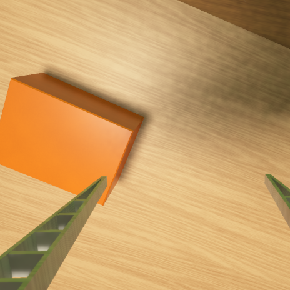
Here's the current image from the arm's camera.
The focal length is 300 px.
Work out how far the point at column 97, row 219 is from the box near column 63, row 134.
1. 0.103 metres
2. 0.146 metres
1.
Depth estimate for the box near column 63, row 134, please.
1. 0.143 metres
2. 0.217 metres
2.
camera to the point at column 108, row 142 distance pls
1. 0.214 metres
2. 0.106 metres
1.
Check if the point at column 97, row 219 is closer to camera than the point at column 174, row 27.
1. Yes
2. No
2.
Work out which of the point at column 82, row 170 and the point at column 154, row 270 is closer to the camera.
1. the point at column 82, row 170
2. the point at column 154, row 270
1.
